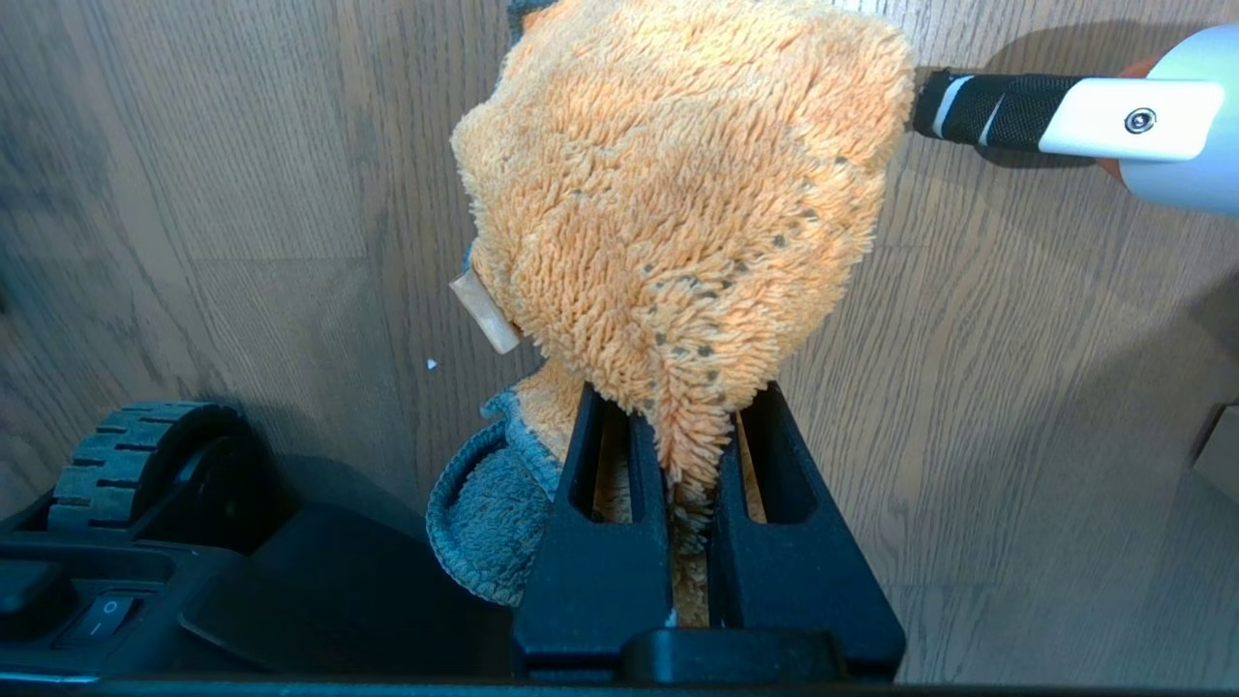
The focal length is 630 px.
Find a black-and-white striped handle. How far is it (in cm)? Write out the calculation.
Position in the image: (979, 109)
Endpoints: (994, 146), (999, 74)
Size in pixels = √((999 − 994)² + (146 − 74)²) = 72 px
True size ≈ 3.3 cm
Distance from the camera = focal length × true size / size in pixels = 630 × 3.3 / 72 = 28.9 cm
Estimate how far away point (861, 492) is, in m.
0.494
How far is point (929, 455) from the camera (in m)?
0.479
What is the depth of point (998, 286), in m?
0.419
